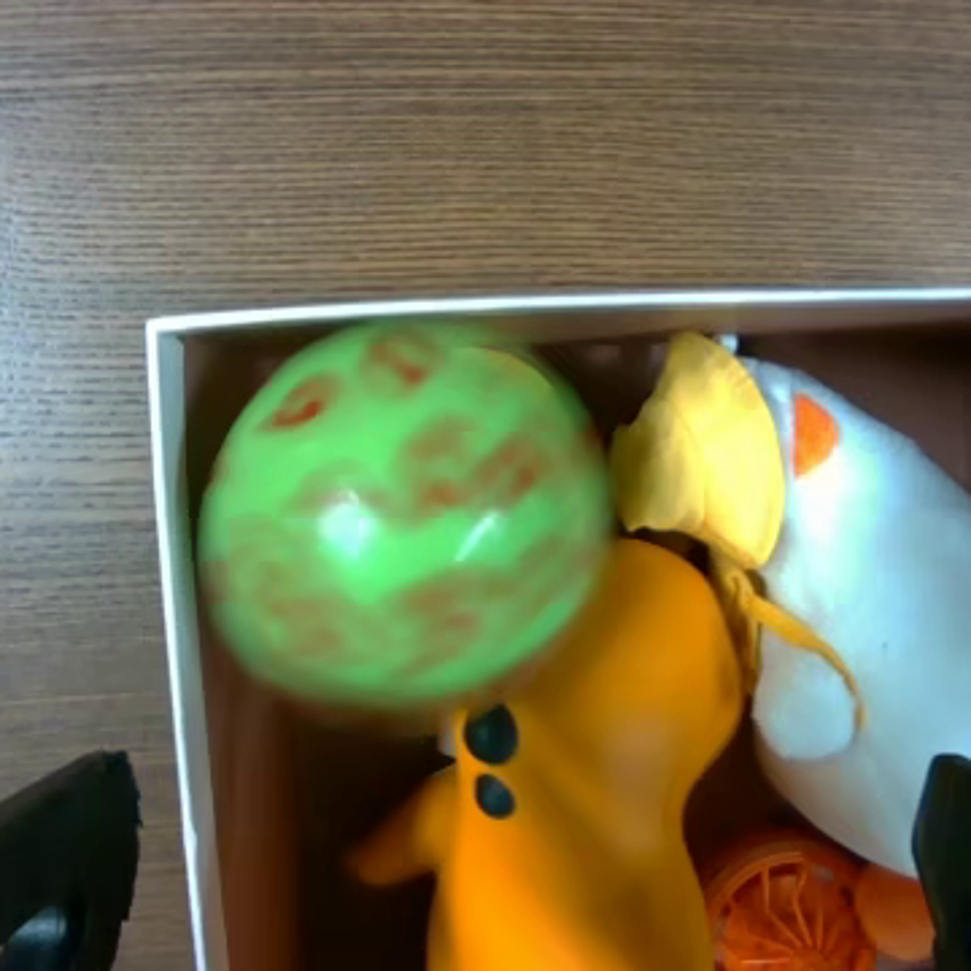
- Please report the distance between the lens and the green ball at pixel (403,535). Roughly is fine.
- 5 in
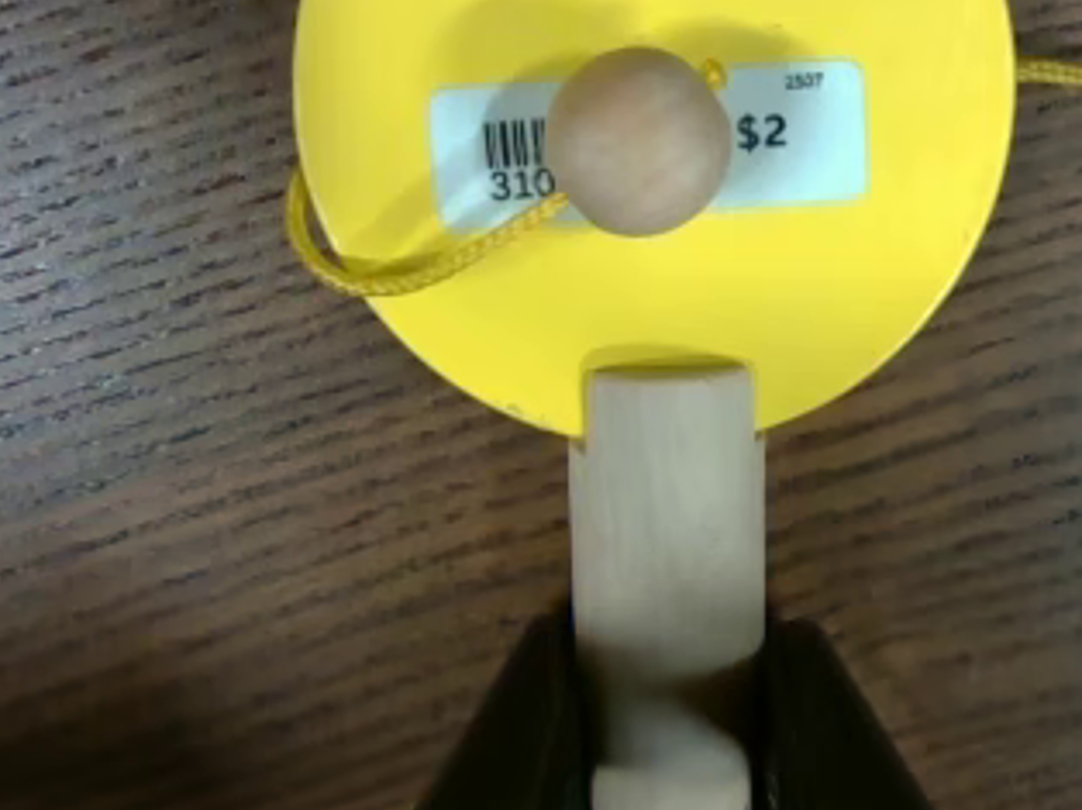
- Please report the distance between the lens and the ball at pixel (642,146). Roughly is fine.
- 3 in
